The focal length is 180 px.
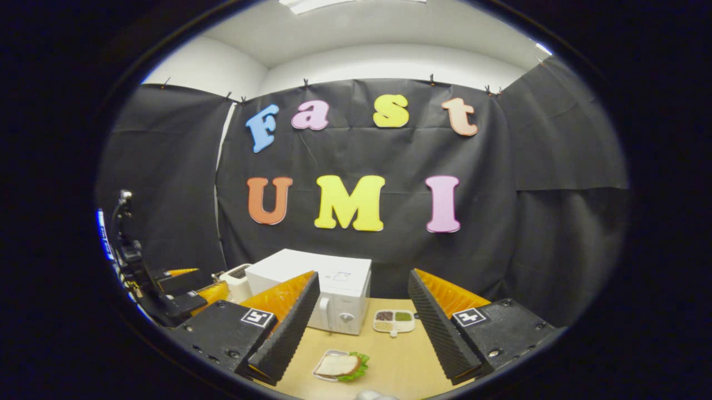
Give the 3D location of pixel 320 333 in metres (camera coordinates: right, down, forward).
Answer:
(-0.134, 0.518, 0.469)

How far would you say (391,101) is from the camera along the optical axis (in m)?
0.852

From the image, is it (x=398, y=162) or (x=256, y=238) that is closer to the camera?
(x=398, y=162)

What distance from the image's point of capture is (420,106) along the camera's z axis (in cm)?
83.0

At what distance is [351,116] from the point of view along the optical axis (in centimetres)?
89.5

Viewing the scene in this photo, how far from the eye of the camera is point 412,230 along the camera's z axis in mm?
825

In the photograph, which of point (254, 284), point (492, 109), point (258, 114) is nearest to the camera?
point (254, 284)

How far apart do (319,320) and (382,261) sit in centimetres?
46.7

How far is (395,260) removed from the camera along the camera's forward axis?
83.8cm

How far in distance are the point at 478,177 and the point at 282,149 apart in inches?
43.55

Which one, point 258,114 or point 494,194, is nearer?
point 494,194

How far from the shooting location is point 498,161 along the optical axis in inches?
28.02

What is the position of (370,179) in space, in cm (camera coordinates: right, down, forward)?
(5.9, -14.7, 89.4)

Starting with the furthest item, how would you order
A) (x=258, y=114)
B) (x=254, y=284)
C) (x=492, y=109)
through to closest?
(x=258, y=114), (x=492, y=109), (x=254, y=284)

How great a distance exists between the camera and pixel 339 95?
90.5 cm

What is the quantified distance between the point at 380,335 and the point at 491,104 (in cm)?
144.0

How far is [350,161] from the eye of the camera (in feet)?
2.983

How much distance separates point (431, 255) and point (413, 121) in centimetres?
79.7

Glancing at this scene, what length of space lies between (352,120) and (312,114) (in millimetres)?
258

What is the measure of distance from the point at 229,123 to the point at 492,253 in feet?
6.621

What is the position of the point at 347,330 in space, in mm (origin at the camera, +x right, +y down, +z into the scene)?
(-37, 476, 454)

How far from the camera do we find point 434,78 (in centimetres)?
81.4

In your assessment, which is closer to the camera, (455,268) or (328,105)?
(455,268)
